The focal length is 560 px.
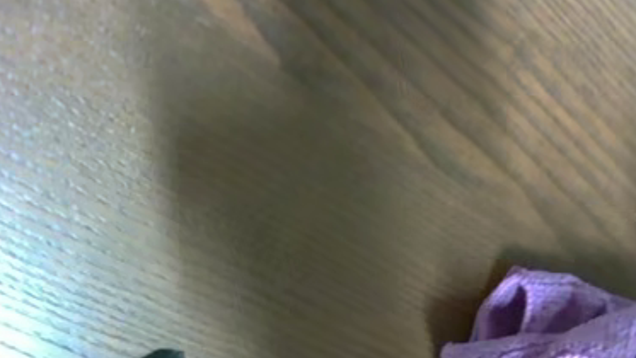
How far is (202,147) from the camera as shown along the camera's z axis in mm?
207

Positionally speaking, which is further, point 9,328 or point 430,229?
point 430,229

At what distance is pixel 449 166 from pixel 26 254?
0.162 m

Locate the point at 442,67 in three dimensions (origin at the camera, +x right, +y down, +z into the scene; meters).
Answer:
(0.055, -0.049, 0.240)

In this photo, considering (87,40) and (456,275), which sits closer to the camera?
(87,40)

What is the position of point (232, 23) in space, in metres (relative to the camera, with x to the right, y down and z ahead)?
(-0.030, -0.057, 0.210)

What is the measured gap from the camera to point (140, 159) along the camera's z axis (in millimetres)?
200

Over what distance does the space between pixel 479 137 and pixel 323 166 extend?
0.077m

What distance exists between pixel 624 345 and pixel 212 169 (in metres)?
0.170

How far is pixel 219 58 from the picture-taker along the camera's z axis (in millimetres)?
208

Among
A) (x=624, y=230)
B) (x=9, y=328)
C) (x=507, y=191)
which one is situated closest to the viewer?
(x=9, y=328)

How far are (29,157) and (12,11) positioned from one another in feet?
0.150

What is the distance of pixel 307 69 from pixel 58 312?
0.121 m

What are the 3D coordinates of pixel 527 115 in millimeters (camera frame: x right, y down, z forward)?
(102, -31, 257)

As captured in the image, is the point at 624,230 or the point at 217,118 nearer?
the point at 217,118

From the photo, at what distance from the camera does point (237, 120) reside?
0.693 feet

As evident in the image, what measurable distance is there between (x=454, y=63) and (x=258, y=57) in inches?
3.45

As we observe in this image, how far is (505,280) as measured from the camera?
23.8 centimetres

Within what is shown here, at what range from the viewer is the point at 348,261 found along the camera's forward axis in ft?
0.745

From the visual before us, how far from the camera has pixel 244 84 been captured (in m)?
0.212

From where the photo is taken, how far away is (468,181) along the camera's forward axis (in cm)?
24.6

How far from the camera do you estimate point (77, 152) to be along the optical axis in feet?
0.637

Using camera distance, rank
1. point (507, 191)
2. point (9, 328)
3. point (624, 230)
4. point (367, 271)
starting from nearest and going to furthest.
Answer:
point (9, 328) < point (367, 271) < point (507, 191) < point (624, 230)
